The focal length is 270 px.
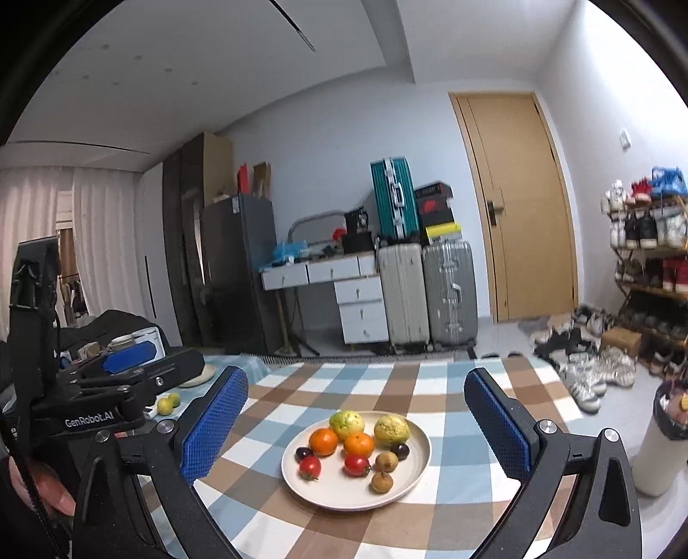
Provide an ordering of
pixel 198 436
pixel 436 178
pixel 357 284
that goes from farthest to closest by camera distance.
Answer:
pixel 436 178, pixel 357 284, pixel 198 436

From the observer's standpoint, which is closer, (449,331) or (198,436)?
(198,436)

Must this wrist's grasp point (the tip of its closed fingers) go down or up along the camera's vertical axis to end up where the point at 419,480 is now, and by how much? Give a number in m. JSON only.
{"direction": "down", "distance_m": 0.188}

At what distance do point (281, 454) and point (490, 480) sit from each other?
0.980 ft

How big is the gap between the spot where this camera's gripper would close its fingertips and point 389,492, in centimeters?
22.7

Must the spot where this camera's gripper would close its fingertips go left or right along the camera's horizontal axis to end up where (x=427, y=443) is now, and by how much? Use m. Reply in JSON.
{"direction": "right", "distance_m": 0.091}

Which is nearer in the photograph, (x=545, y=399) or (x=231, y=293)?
(x=545, y=399)

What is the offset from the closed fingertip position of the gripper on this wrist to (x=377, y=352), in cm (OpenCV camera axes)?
(16.2, 38.5, 183.9)

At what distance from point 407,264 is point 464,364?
129.6cm

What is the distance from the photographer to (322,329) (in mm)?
2496

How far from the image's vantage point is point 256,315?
83.84 inches

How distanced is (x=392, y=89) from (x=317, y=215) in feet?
5.11

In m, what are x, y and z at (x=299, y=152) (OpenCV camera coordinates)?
(-0.580, -1.484, 2.360)

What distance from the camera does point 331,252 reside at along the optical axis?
7.122ft

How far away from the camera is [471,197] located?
207.0cm

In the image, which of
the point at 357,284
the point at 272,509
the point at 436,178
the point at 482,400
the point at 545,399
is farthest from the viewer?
the point at 436,178

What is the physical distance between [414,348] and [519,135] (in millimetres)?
2251

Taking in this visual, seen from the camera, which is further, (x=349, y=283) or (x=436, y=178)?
(x=436, y=178)

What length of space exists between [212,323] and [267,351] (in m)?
0.76

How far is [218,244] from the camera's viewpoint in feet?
7.05

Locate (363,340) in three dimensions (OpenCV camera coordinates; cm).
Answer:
(5.3, 33.1, 199.0)

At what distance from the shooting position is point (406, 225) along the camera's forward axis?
5.959ft

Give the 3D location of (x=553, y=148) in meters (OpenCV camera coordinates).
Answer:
(1.944, -1.463, 1.740)

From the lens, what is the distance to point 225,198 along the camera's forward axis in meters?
2.08

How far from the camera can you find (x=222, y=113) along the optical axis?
83.96 inches

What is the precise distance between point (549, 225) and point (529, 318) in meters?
0.91

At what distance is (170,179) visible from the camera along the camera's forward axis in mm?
2297
